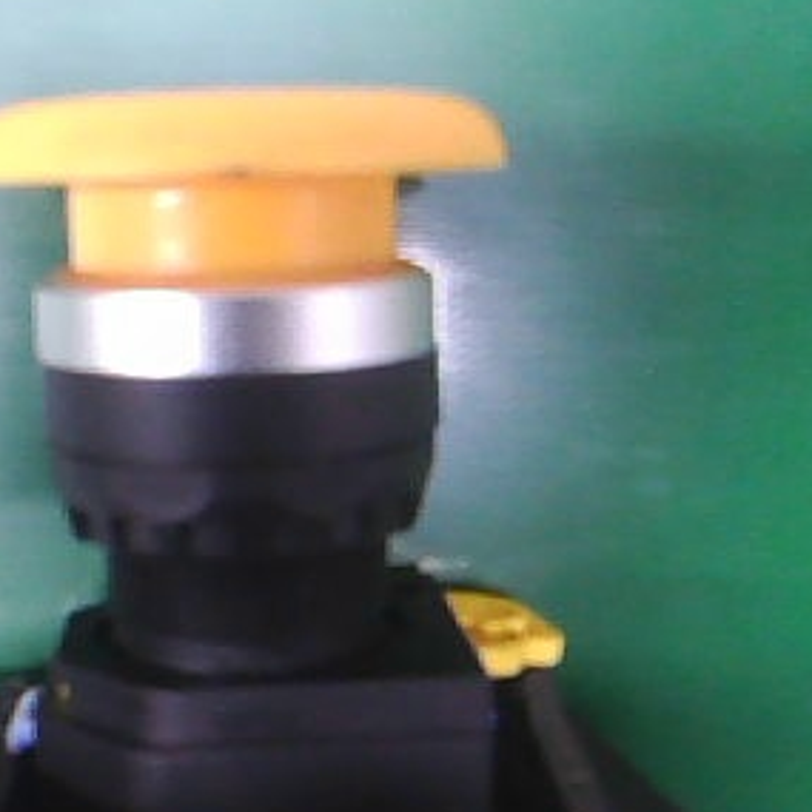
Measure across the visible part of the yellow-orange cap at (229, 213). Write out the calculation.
Real size ≈ 1.2 cm
Edges: (229, 92), (229, 280)
Size in pixels = 280 − 92 = 188 px
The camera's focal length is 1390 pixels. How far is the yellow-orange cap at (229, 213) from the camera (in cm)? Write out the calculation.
Depth = focal length × real size / size in pixels = 1390 × 1.2 / 188 = 8.9 cm
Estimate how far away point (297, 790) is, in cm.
10.0
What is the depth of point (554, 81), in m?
0.12
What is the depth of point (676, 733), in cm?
13.2
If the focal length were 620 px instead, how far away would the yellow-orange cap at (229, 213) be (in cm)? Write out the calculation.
Depth = focal length × real size / size in pixels = 620 × 1.2 / 188 = 4.0 cm
